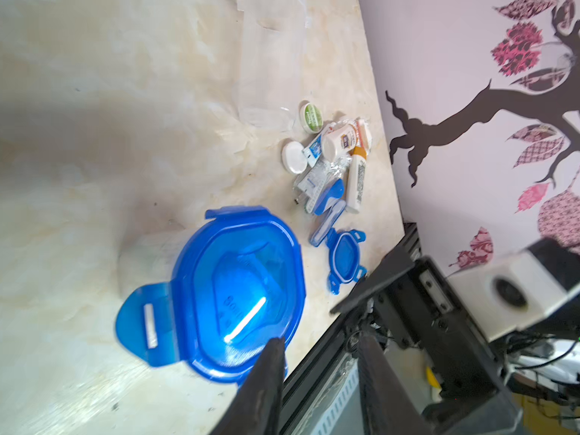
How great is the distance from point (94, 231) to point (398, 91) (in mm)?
684

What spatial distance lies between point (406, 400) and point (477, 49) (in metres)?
0.692

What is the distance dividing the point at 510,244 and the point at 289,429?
62.1 cm

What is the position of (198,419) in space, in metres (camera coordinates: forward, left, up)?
(0.272, 0.090, -0.189)

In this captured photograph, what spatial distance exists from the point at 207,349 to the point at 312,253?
11.26 inches

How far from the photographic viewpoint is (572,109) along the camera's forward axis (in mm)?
425

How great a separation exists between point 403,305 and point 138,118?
0.291 metres

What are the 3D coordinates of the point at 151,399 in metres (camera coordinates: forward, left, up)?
(0.245, 0.120, -0.151)

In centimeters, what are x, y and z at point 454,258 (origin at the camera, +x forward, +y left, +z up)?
(67.4, -47.0, -10.9)

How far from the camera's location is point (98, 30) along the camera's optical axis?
0.225 metres

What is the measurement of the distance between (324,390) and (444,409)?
25.3cm

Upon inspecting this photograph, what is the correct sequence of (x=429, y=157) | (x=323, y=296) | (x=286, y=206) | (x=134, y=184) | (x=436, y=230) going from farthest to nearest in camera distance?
(x=436, y=230), (x=429, y=157), (x=323, y=296), (x=286, y=206), (x=134, y=184)

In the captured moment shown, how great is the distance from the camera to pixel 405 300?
0.227m

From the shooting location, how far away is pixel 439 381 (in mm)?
206

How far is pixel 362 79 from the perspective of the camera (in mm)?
544

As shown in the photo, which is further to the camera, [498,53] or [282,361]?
[498,53]

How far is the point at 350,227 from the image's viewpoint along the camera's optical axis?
48.0 centimetres

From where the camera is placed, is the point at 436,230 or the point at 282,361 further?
the point at 436,230

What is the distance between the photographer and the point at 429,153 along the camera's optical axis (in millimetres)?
628

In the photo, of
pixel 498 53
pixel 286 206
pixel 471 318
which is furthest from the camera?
pixel 498 53

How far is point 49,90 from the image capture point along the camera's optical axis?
0.205 m

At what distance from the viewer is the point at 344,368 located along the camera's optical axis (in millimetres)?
429

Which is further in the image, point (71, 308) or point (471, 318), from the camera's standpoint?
point (71, 308)
